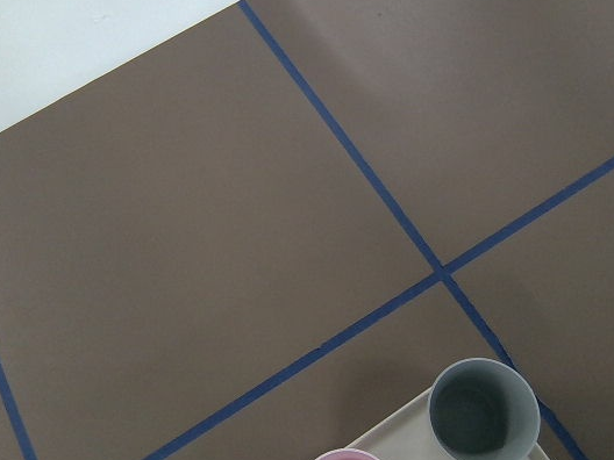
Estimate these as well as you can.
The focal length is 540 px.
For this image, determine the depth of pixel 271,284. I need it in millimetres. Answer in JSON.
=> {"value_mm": 512}
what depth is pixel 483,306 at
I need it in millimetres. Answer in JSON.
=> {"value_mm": 479}
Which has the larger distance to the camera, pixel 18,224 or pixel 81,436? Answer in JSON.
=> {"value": "pixel 18,224"}
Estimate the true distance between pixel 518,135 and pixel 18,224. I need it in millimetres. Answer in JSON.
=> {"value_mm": 518}
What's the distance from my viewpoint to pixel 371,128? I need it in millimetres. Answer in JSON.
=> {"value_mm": 558}
